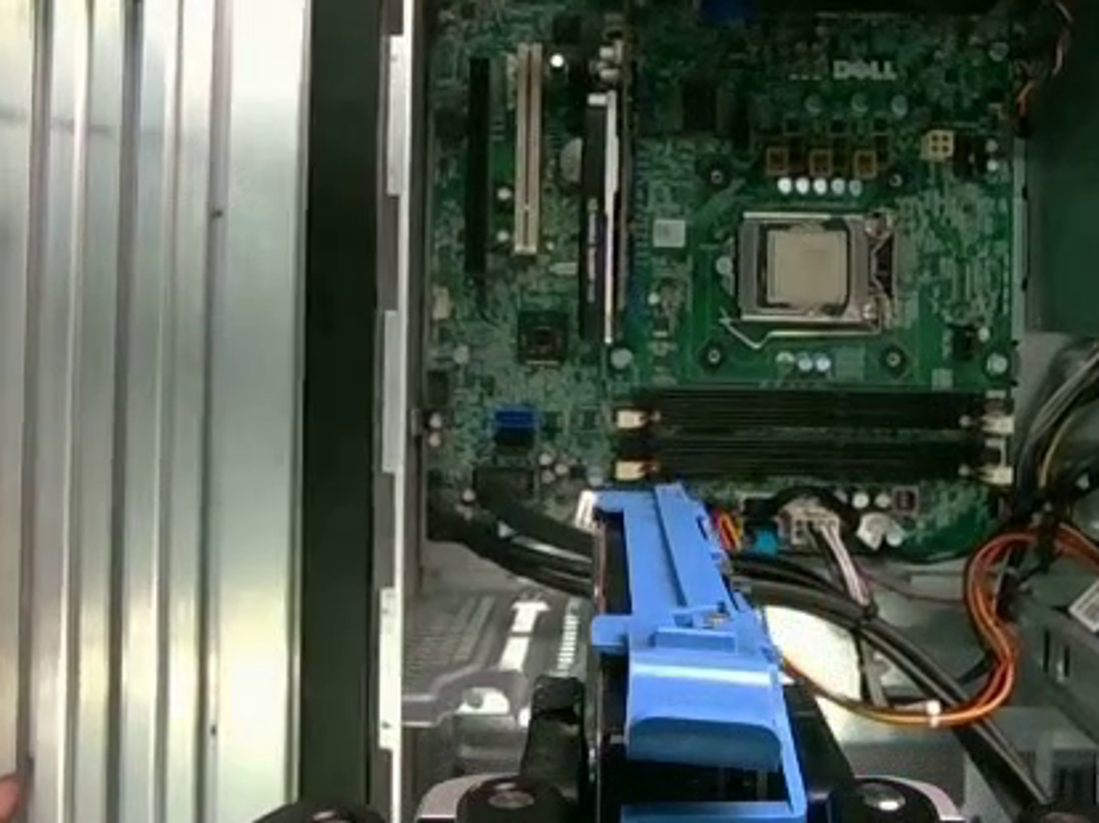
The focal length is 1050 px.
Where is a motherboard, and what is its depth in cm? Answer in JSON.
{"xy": [728, 226], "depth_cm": 43.7}
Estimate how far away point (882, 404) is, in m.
0.431
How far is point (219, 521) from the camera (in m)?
0.456
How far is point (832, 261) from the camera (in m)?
0.432
